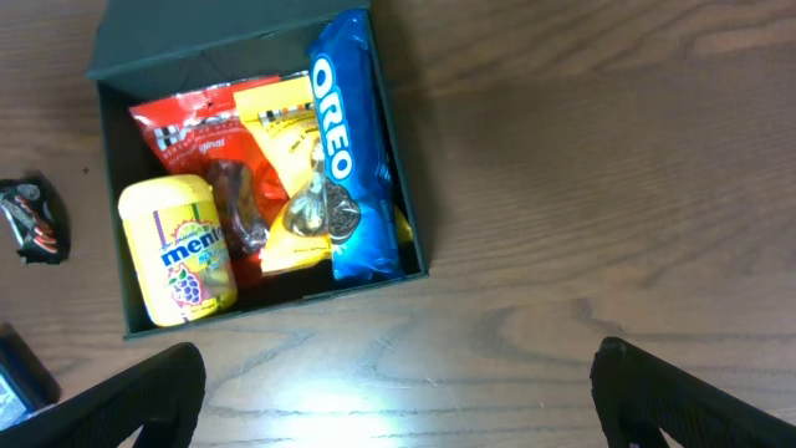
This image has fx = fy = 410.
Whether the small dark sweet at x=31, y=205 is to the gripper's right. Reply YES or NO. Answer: NO
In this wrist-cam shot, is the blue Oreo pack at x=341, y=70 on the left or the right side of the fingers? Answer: Left, no doubt.
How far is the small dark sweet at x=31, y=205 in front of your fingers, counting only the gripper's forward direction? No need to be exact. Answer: 0.23 m.
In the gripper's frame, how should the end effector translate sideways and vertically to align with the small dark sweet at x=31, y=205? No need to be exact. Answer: Go 0.30 m left and 0.05 m down.
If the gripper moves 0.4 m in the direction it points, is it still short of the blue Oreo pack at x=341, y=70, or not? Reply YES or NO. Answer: NO
